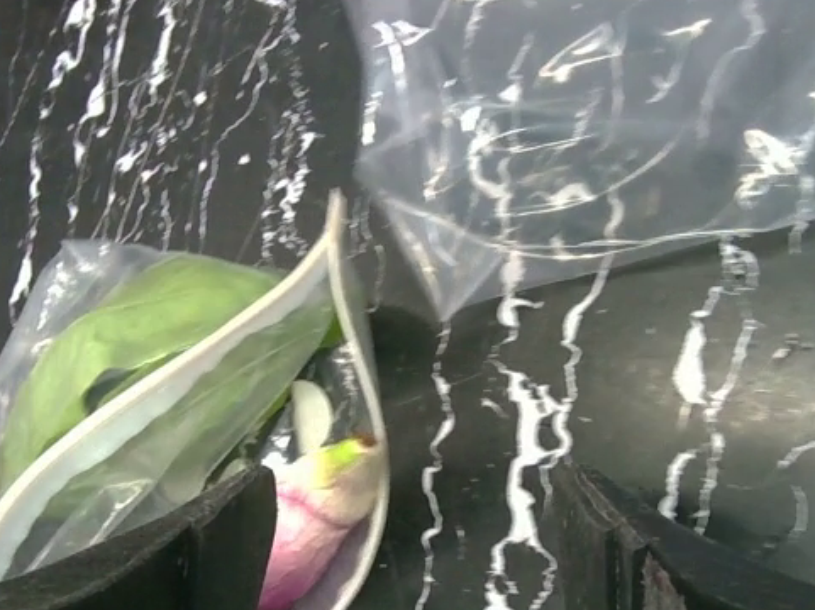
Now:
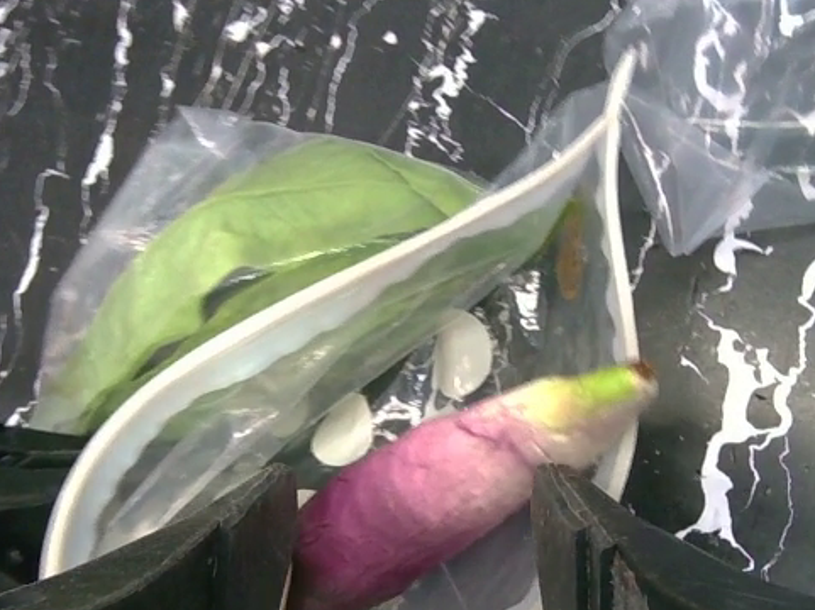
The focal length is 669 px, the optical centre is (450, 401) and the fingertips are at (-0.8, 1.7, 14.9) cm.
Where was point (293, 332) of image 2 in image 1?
[133, 420]
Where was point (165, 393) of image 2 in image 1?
[42, 478]
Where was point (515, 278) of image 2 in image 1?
[333, 353]
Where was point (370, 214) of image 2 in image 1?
[205, 315]
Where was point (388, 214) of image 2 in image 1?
[218, 314]
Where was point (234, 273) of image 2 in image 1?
[103, 374]
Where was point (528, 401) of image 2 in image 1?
[304, 465]
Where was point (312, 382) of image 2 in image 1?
[174, 455]
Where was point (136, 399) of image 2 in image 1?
[17, 485]
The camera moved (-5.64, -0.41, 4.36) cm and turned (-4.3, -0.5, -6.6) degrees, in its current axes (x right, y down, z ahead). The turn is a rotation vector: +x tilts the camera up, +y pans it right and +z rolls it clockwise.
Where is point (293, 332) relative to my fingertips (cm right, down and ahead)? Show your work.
Same point in image 1: (133, 420)
Lens distortion: small
Without the rotation = (133, 420) rotated by (4.3, 0.5, 6.6) degrees = (142, 334)
Shift in x = 142 − 293 = -151 px
Pixels from centre = 142 − 450 = -308 px
Depth = (focal length × move right − pixels from centre × move ahead) ÷ shift = (669 × (-5.64) − (-308) × 4.36) ÷ (-151) = (-3773.16 − (-1342.88)) ÷ (-151) = -2430.28 ÷ (-151) = 16.1 cm
Right of the camera = (x − centre x) × depth ÷ focal length = (293 − 450) × 16.1 ÷ 669 = -3.8 cm
Down from the camera = (y − centre y) × depth ÷ focal length = (332 − 401) × 16.1 ÷ 669 = -1.7 cm
From the fingertips = (right, down, depth) − fingertips = (-3.8, -1.7, 16.1) − (-0.8, 1.7, 14.9) = (-3.0, -3.4, 1.2) cm
Would the fingertips close on that exact spot? no
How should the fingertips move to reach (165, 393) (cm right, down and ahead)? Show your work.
Same point in image 1: (42, 478)
Lens distortion: small
Without the rotation = (42, 478) rotated by (4.3, 0.5, 6.6) degrees = (48, 381)
Shift in x = 48 − 165 = -117 px
Pixels from centre = 48 − 450 = -402 px
Depth = (focal length × move right − pixels from centre × move ahead) ÷ shift = (669 × (-5.64) − (-402) × 4.36) ÷ (-117) = (-3773.16 − (-1752.72)) ÷ (-117) = -2020.44 ÷ (-117) = 17.3 cm
Right of the camera = (x − centre x) × depth ÷ focal length = (165 − 450) × 17.3 ÷ 669 = -7.4 cm
Down from the camera = (y − centre y) × depth ÷ focal length = (393 − 401) × 17.3 ÷ 669 = -0.2 cm
From the fingertips = (right, down, depth) − fingertips = (-7.4, -0.2, 17.3) − (-0.8, 1.7, 14.9) = (-6.6, -1.9, 2.4) cm
Would the fingertips close on that exact spot? no
